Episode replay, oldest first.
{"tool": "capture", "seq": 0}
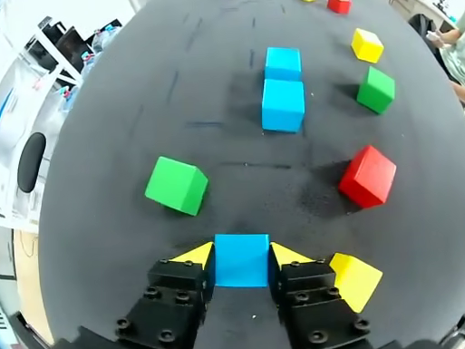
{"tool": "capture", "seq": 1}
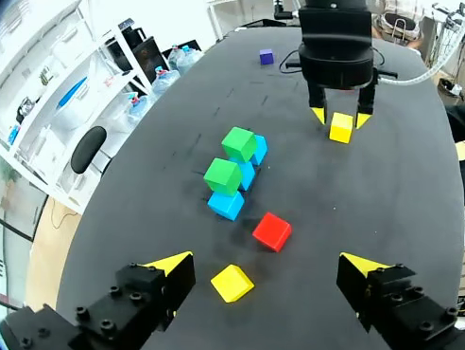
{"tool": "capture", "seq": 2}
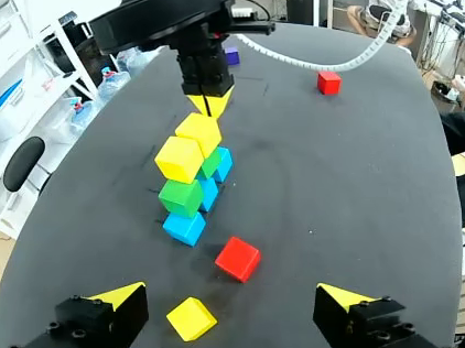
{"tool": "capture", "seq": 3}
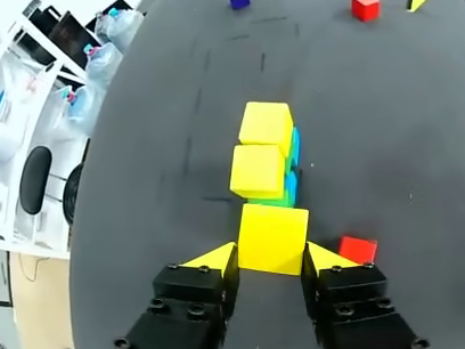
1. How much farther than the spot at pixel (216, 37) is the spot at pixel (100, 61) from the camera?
Something like 843 millimeters.
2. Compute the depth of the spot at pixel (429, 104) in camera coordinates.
That's 193 millimeters.
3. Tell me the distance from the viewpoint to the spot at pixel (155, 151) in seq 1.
That's 370 millimeters.
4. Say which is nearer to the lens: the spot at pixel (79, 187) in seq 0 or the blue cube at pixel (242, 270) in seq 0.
The blue cube at pixel (242, 270) in seq 0 is closest.
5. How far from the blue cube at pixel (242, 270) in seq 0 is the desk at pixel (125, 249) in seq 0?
Estimated: 112 millimeters.
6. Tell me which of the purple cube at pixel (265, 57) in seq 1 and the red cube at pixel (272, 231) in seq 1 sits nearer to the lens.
The closer one is the red cube.
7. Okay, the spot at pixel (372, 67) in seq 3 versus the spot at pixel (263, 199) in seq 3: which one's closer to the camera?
the spot at pixel (263, 199) in seq 3
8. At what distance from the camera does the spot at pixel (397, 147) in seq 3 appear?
That's 199 millimeters.
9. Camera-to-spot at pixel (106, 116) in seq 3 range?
It's about 367 millimeters away.
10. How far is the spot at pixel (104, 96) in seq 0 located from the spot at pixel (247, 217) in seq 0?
Around 245 millimeters, point to point.
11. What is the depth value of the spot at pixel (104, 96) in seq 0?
It's roughly 205 millimeters from the lens.
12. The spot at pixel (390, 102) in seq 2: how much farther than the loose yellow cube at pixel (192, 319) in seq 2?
The spot at pixel (390, 102) in seq 2 is farther by 169 millimeters.
